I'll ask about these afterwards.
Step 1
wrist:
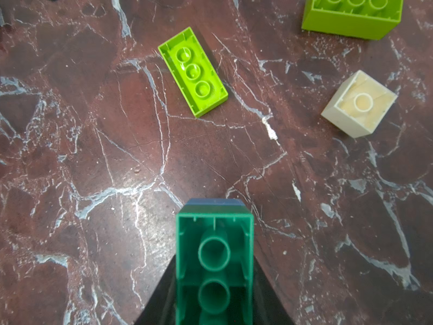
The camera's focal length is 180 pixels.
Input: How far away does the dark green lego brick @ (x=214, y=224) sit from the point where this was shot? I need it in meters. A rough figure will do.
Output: Along the camera's viewing axis, the dark green lego brick @ (x=214, y=224) is 0.08 m out.
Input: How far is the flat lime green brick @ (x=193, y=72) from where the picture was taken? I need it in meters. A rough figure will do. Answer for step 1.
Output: By my estimate, the flat lime green brick @ (x=193, y=72) is 0.15 m from the camera.
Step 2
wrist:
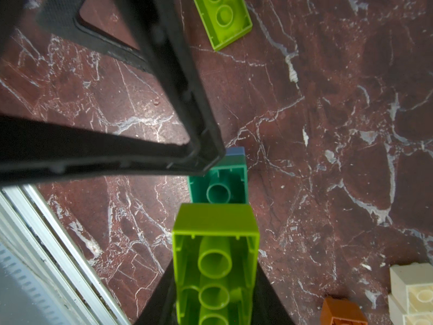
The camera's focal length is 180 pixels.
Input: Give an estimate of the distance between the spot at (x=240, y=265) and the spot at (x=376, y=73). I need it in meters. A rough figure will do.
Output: In the real scene, the spot at (x=240, y=265) and the spot at (x=376, y=73) are separated by 0.17 m, point to point.
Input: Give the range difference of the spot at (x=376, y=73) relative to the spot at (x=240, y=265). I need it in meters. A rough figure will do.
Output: The additional distance from the camera to the spot at (x=376, y=73), beyond the spot at (x=240, y=265), is 0.06 m.
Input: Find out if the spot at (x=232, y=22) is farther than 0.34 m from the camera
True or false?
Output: False
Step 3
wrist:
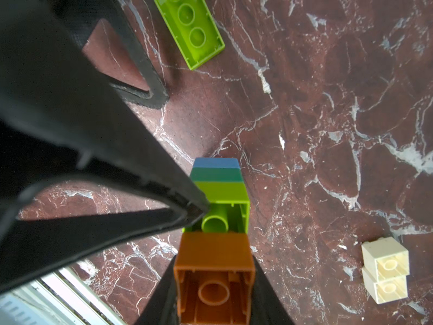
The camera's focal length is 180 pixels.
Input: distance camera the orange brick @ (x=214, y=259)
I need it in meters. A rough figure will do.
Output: The orange brick @ (x=214, y=259) is at a depth of 0.07 m.
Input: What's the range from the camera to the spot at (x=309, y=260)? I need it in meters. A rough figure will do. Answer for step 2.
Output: Relative to the camera, the spot at (x=309, y=260) sits at a depth of 0.20 m.
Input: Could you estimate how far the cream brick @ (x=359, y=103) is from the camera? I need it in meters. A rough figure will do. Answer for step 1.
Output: Looking through the camera, the cream brick @ (x=359, y=103) is about 0.13 m away.
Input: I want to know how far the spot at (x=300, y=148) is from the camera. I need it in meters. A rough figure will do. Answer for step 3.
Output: Looking through the camera, the spot at (x=300, y=148) is about 0.18 m away.
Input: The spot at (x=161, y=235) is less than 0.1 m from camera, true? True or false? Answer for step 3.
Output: False
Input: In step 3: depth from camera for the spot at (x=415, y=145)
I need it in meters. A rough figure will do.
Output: Seen from the camera, the spot at (x=415, y=145) lies at a depth of 0.18 m.
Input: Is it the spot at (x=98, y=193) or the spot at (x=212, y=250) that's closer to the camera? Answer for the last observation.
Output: Weighing the spot at (x=98, y=193) against the spot at (x=212, y=250) for camera distance, the nearer is the spot at (x=212, y=250).
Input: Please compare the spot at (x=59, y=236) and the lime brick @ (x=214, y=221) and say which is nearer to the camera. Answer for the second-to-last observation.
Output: In the comparison between the spot at (x=59, y=236) and the lime brick @ (x=214, y=221), the closer to the camera is the lime brick @ (x=214, y=221).
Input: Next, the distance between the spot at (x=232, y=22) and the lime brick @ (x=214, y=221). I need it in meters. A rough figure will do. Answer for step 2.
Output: As the crow flies, the spot at (x=232, y=22) to the lime brick @ (x=214, y=221) is 0.14 m.
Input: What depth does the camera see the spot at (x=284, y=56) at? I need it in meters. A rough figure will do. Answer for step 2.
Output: Along the camera's viewing axis, the spot at (x=284, y=56) is 0.15 m out.
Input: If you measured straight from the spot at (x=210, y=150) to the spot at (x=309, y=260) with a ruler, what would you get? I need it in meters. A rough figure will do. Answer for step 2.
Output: distance from the spot at (x=210, y=150) to the spot at (x=309, y=260) is roughly 0.19 m
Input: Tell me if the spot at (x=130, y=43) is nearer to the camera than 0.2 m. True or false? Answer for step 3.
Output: True
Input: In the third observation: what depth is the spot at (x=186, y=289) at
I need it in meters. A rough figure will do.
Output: The z-distance from the camera to the spot at (x=186, y=289) is 0.08 m.
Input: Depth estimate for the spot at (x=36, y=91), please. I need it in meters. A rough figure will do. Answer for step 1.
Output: Looking through the camera, the spot at (x=36, y=91) is about 0.17 m away.
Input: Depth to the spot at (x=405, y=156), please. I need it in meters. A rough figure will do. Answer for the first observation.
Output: The z-distance from the camera to the spot at (x=405, y=156) is 0.15 m.
